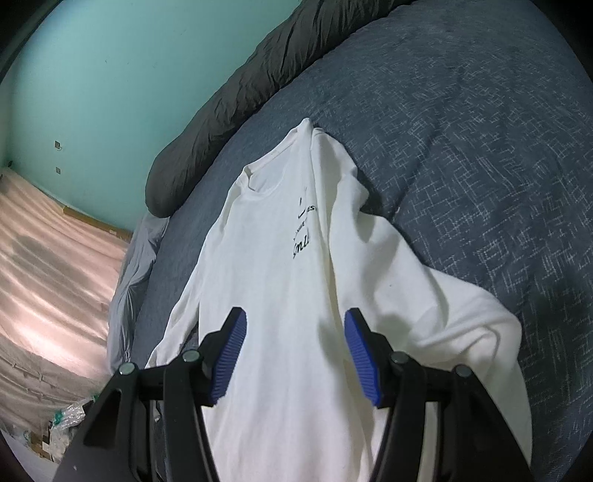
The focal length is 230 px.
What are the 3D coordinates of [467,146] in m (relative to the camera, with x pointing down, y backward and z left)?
(-0.091, -0.136, -0.147)

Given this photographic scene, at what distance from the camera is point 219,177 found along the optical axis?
66.1 cm

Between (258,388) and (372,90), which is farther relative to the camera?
(372,90)

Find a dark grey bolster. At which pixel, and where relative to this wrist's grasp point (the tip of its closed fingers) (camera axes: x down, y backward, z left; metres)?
[237,96], offset (-0.593, -0.526, 0.207)

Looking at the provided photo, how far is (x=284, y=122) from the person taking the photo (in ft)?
1.528

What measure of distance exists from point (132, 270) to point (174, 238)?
0.549 metres

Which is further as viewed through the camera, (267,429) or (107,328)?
(107,328)

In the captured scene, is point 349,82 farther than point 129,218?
No

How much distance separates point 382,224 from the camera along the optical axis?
0.156 metres

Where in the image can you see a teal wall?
[111,74]

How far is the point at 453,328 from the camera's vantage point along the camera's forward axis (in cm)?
9.5

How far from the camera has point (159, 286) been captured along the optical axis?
73.7 cm

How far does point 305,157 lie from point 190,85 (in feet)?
3.358

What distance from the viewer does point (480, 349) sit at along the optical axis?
0.275 feet

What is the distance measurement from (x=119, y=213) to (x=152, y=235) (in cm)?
76.9

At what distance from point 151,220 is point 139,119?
0.613 m

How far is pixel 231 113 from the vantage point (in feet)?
2.267

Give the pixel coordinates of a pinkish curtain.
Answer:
[48,289]

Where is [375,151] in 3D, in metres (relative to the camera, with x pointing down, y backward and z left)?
(-0.109, -0.217, -0.087)

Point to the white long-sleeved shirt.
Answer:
(278, 296)

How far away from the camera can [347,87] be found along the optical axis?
0.332 metres
